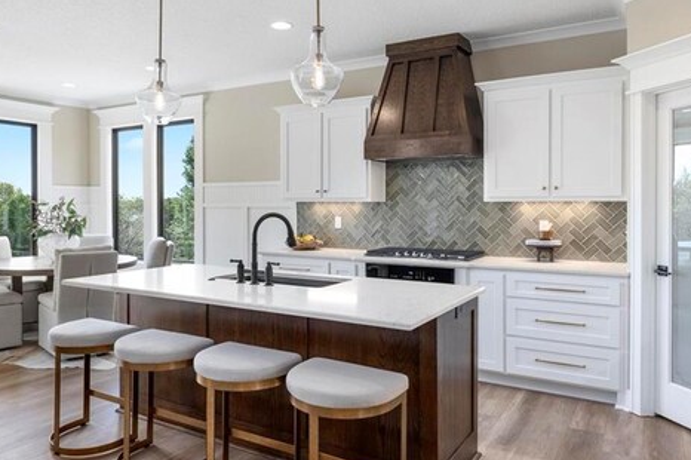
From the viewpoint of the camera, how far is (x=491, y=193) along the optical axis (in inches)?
175

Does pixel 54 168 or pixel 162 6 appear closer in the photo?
pixel 162 6

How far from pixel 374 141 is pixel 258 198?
5.94 ft

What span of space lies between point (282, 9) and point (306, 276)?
195cm

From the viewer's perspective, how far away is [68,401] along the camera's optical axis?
3.66 metres

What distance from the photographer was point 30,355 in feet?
15.6

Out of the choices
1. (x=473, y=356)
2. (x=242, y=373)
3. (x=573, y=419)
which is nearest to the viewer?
(x=242, y=373)

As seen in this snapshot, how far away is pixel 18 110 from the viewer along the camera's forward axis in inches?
258

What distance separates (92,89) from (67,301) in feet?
9.70

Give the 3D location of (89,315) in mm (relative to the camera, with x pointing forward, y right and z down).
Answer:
(4869, -2273, 756)

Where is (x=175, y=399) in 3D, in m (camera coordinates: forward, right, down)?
(3.29, -1.01, 1.01)

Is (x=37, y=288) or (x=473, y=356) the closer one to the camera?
(x=473, y=356)

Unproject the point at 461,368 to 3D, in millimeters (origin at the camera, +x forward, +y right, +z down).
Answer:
(2753, 563, 673)

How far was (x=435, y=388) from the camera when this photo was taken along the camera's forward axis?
2474mm

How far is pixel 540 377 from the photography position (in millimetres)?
4004

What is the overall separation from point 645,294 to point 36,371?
4448 millimetres

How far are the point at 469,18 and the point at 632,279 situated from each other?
7.03 feet

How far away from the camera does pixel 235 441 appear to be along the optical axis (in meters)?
3.06

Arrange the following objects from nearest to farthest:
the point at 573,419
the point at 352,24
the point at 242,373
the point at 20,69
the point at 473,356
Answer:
the point at 242,373, the point at 473,356, the point at 573,419, the point at 352,24, the point at 20,69

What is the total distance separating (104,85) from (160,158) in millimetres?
1118

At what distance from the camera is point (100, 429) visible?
321 centimetres

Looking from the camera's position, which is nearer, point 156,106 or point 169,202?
point 156,106

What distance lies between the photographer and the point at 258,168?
19.6ft
